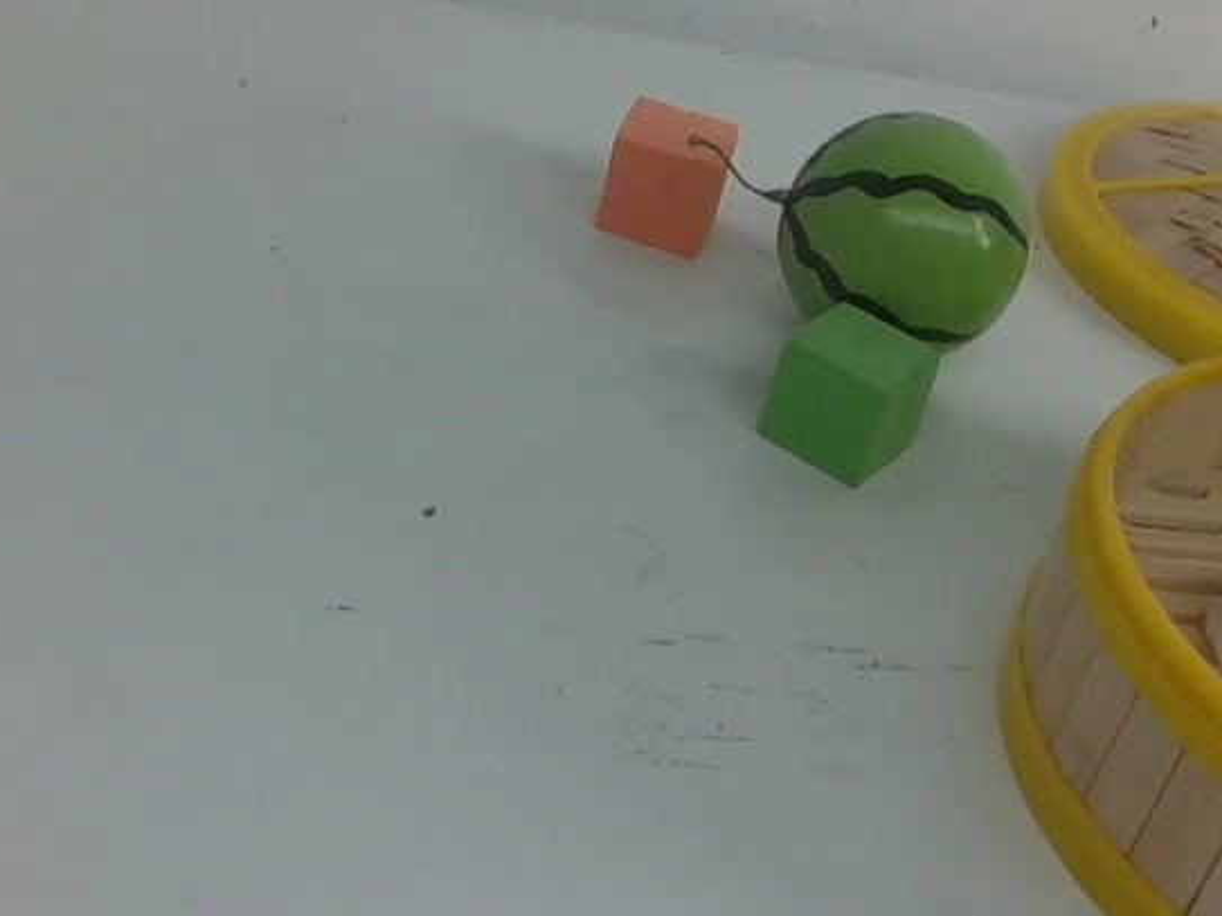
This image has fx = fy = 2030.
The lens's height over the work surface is 32 cm.
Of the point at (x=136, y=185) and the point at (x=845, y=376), the point at (x=845, y=376) is higher.
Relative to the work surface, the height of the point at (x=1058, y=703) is 3 cm.
